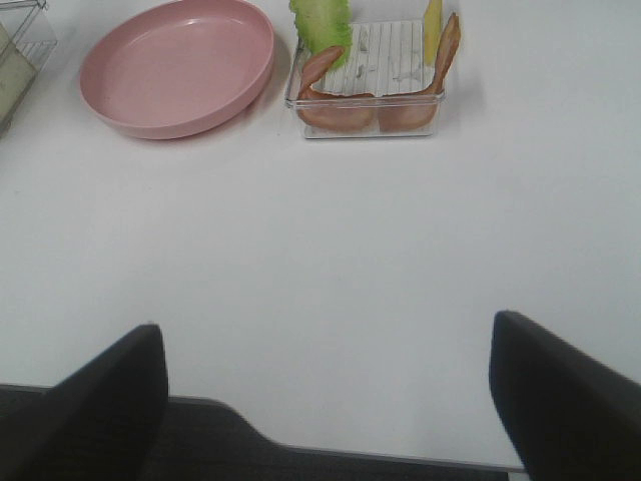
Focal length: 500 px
At what distance from the camera does the spot at 308,297 appear? Roughly is fine. Write numbers in words.
Thirty-six centimetres.

What's the difference between how far the spot at 51,100 is and how far the spot at 615,414 is from the camera? Roughly is fine. Write numbers in words.
Forty-seven centimetres.

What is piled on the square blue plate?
The plate is round and pink, and it looks empty.

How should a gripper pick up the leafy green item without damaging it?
Close on it slowly and gently, then lift it straight up so it doesn't snag on the rack.

How far away does the table at 331,251 sit from the point where this was shot? Roughly is fine. Write numbers in words.
Thirty-eight centimetres.

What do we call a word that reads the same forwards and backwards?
It is called a palindrome, like the word "level".

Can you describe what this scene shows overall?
A mostly bare white surface is seen from above, with a few items gathered along the far side. They include a round plate and a wire rack holding several objects, one of them leafy and green. Dark gripper parts show along the near edge of the view.

